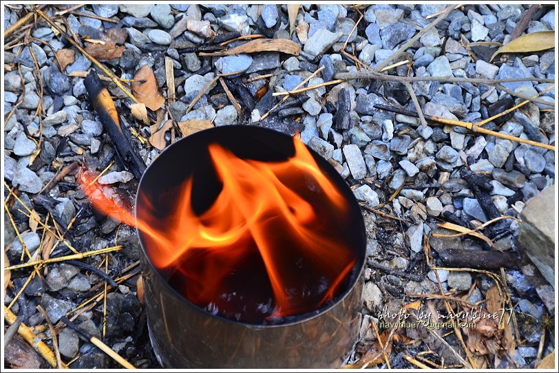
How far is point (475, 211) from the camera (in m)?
1.020
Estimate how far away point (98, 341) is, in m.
0.941
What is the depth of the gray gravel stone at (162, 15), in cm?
107.7
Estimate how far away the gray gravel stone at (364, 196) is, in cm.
102.4
